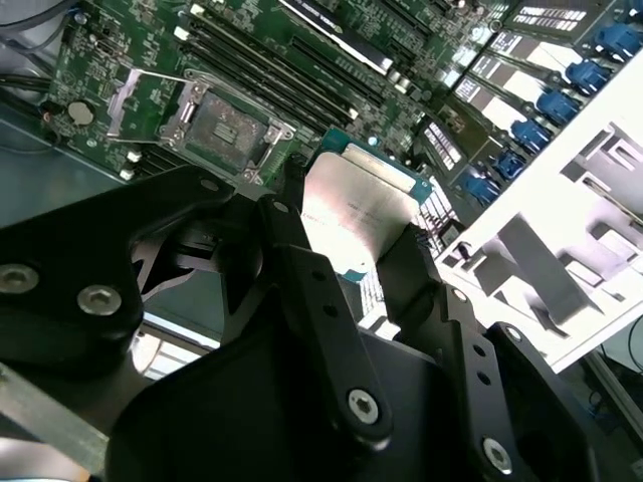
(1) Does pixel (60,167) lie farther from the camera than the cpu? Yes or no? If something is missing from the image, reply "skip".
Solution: yes
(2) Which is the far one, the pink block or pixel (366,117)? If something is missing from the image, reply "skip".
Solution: skip
